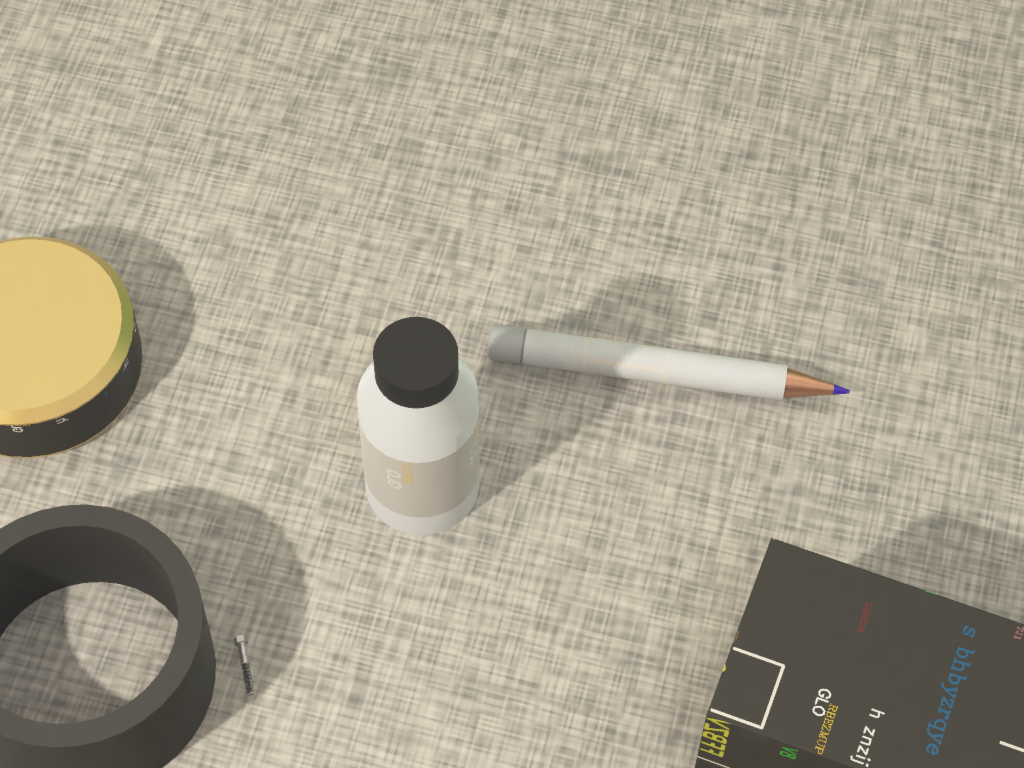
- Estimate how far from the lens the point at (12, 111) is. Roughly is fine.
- Approximately 99 centimeters
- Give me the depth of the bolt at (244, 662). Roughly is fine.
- Approximately 86 centimeters
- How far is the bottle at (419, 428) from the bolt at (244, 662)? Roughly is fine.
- Approximately 11 centimeters
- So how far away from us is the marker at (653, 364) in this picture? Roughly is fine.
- Approximately 91 centimeters
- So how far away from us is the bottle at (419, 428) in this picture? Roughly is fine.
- Approximately 82 centimeters
